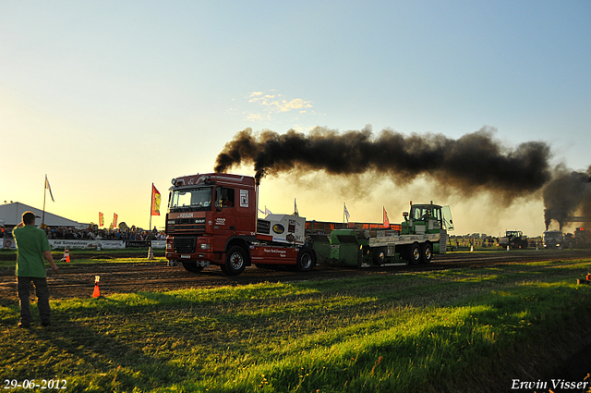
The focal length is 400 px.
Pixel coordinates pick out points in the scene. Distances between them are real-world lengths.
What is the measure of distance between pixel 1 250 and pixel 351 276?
2680cm

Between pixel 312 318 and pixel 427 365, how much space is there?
316 cm

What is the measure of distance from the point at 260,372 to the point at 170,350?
191 cm

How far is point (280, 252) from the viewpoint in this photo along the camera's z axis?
17.4m

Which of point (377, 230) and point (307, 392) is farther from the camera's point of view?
point (377, 230)

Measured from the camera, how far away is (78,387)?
14.1 feet

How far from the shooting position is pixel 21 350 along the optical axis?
549 cm

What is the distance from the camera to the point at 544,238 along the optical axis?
53.2 metres

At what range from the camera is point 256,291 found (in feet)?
37.0

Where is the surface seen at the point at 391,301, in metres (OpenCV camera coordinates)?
(2.51, 2.74, 10.36)

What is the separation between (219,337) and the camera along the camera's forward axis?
6602mm

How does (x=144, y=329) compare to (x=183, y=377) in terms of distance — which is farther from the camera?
(x=144, y=329)

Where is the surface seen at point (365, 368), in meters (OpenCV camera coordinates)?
(0.88, 2.17, 5.04)

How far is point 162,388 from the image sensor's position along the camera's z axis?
4184 mm

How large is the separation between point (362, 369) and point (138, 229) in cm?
4465

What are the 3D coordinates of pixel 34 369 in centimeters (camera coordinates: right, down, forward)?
(-316, 209, 482)

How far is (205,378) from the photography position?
4.64 m

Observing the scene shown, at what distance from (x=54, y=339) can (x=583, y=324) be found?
36.3 ft

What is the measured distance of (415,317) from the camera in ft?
26.5

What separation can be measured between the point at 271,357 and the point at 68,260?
19.6 m

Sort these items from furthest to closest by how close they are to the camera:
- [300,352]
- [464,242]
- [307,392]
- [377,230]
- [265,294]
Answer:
[464,242] → [377,230] → [265,294] → [300,352] → [307,392]

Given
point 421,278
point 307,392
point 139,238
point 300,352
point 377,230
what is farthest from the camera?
point 139,238

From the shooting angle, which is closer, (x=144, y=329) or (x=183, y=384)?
(x=183, y=384)
